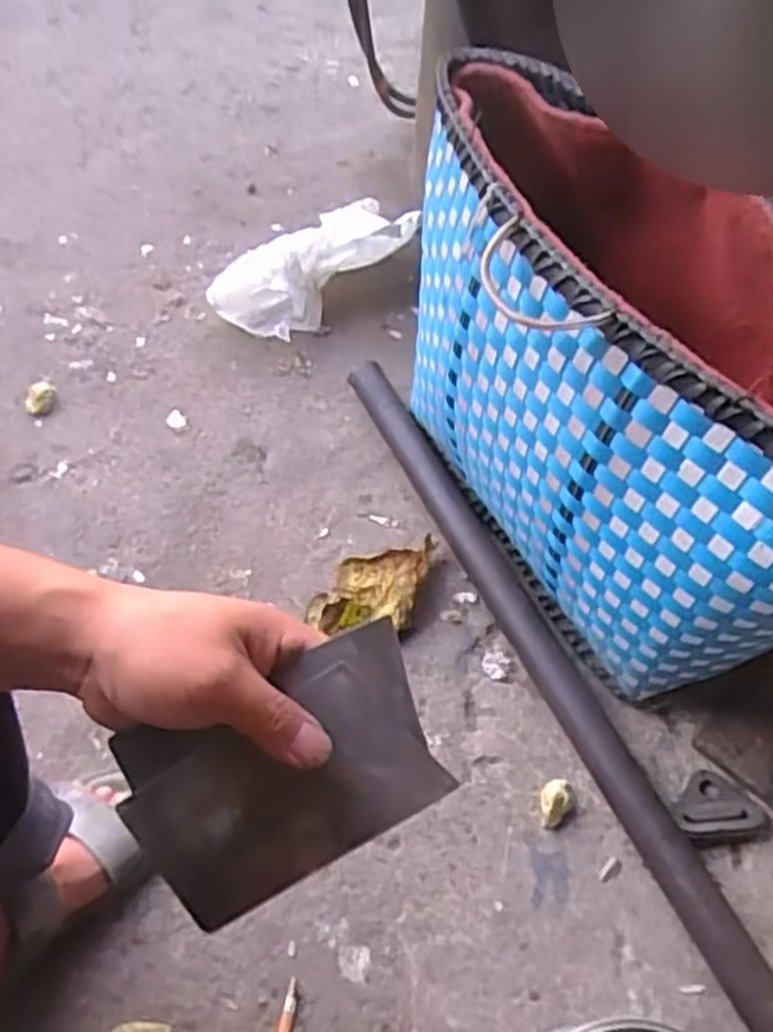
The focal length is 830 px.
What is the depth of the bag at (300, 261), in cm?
110.2
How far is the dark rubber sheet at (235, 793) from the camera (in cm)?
36.3
